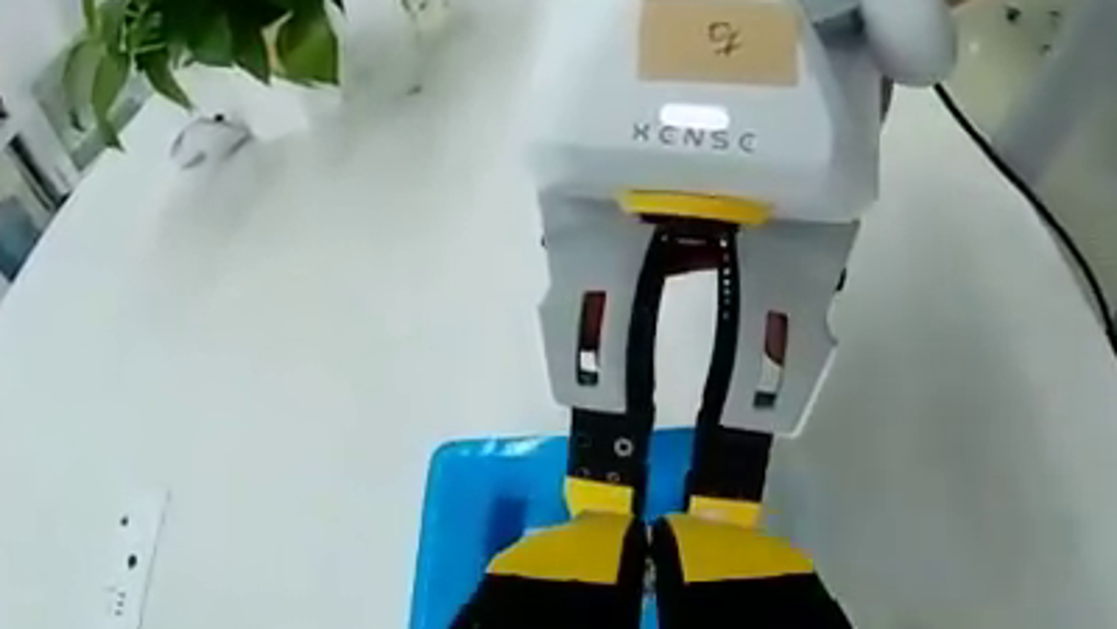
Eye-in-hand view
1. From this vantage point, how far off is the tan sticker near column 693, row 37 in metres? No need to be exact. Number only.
0.09
